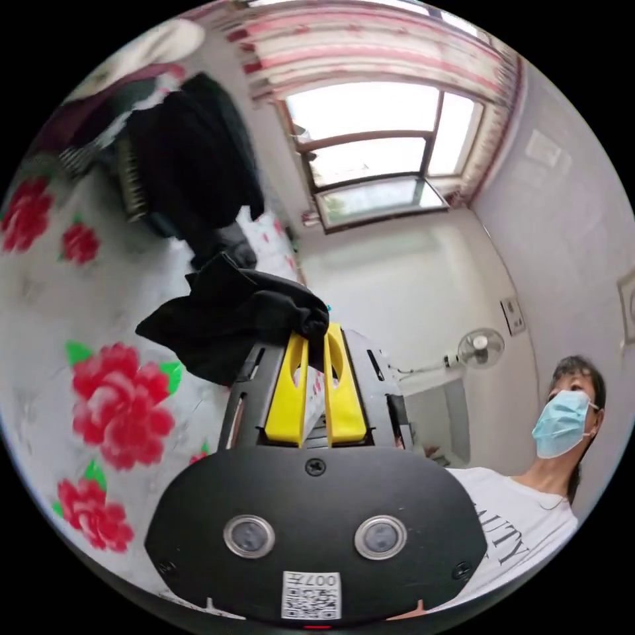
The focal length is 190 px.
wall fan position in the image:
<482, 347>
